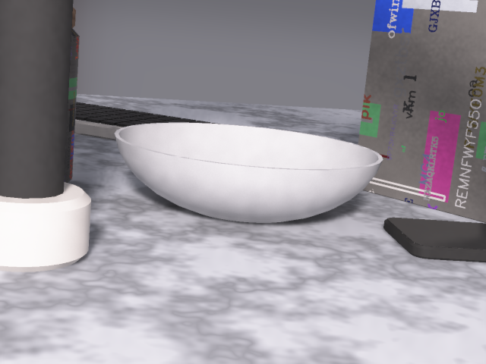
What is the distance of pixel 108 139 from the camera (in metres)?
0.815

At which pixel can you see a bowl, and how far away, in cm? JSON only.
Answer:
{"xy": [246, 183], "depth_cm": 47.3}

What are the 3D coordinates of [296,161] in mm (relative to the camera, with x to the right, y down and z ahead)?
(43, -17, 634)

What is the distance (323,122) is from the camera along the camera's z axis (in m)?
1.150

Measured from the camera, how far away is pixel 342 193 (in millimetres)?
506

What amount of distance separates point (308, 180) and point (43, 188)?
16.3cm

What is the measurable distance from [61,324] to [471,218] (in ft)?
1.219

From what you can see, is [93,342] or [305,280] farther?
[305,280]

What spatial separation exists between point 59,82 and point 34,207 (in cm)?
6.3

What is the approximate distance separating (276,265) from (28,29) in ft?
0.597

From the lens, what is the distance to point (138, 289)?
381mm

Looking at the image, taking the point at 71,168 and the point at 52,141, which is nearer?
the point at 52,141

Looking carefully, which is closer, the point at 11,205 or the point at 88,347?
the point at 88,347

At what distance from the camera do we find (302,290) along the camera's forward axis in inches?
15.86

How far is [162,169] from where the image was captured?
1.604 feet

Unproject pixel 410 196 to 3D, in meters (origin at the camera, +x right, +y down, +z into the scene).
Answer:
(0.136, 0.012, 0.640)

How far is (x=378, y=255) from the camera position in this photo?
479 mm

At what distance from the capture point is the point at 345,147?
2.004 feet
